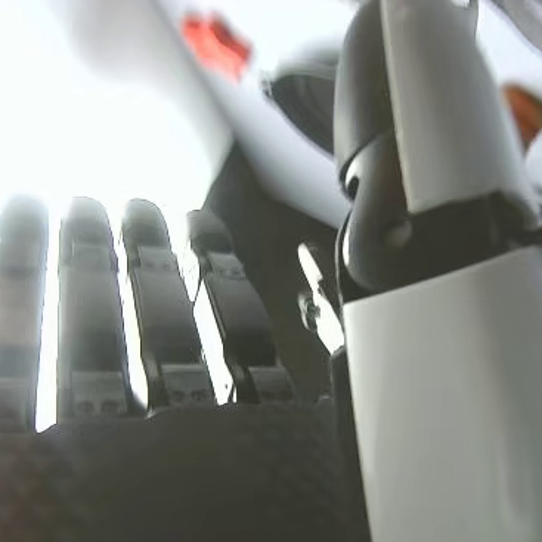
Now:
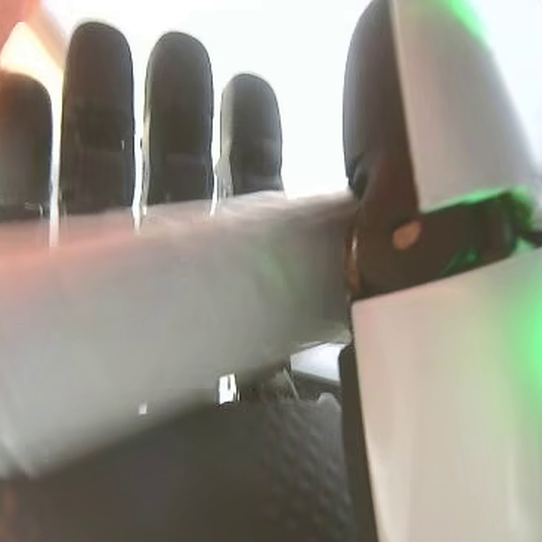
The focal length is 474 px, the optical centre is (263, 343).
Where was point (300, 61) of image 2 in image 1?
out of view
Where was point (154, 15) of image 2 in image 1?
out of view
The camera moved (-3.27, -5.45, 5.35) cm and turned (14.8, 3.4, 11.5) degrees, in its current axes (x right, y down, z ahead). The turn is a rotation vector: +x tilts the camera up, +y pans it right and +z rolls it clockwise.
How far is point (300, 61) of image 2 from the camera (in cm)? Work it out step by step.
Match in image 1: out of view, so can't triangulate
Depth ≈ 17.1 cm
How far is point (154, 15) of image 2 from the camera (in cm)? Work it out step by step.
Match in image 1: out of view, so can't triangulate
Depth ≈ 16.9 cm
